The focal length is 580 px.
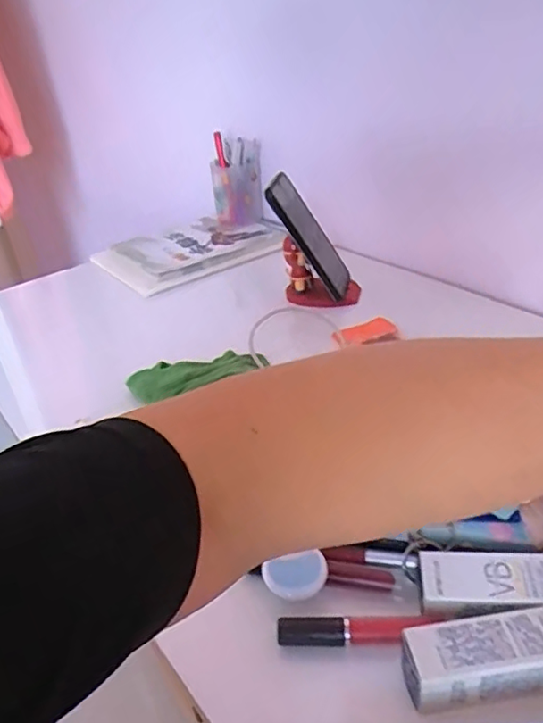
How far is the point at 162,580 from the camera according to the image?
0.800 ft

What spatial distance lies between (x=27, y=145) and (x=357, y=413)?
130.3 cm

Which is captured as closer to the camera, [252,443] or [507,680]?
[252,443]

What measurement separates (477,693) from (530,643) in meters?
0.04

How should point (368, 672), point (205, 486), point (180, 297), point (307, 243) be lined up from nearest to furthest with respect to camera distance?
point (205, 486)
point (368, 672)
point (307, 243)
point (180, 297)

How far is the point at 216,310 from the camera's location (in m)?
1.01

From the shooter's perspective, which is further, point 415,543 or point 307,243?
point 307,243

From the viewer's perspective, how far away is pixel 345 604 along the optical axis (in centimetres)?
36.1

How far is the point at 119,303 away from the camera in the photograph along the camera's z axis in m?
0.92

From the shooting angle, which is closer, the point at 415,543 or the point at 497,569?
the point at 497,569

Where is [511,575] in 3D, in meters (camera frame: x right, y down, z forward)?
(0.140, 0.125, 0.336)

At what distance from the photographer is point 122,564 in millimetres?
236

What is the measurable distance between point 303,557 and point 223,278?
63.0 centimetres

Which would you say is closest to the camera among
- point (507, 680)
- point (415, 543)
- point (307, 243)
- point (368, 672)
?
point (507, 680)

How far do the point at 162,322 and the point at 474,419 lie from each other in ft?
2.69

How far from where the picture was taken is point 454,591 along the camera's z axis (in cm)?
33.4

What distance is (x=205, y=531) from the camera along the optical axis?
21.9 centimetres

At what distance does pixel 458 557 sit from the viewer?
1.138 ft

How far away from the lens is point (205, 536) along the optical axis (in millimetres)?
219

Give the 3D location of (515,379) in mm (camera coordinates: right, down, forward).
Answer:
(88, 7, 208)

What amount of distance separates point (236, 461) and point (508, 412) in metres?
0.10

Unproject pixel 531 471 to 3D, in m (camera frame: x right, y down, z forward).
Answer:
(0.096, 0.040, 0.212)

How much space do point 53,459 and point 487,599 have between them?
0.838 feet
